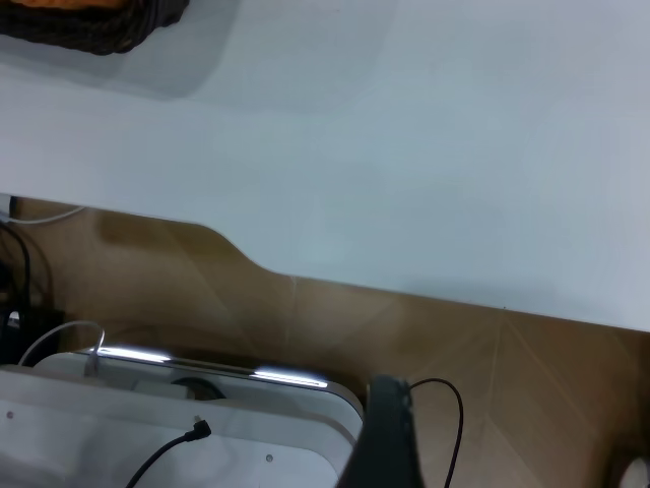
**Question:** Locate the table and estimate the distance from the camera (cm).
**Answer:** column 427, row 154, 40.7 cm

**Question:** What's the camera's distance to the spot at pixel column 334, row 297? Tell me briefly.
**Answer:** Roughly 115.2 cm.

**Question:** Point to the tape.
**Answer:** I can't see the tape here.

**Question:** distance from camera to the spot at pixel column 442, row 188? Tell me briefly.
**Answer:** It's about 40.7 cm away.

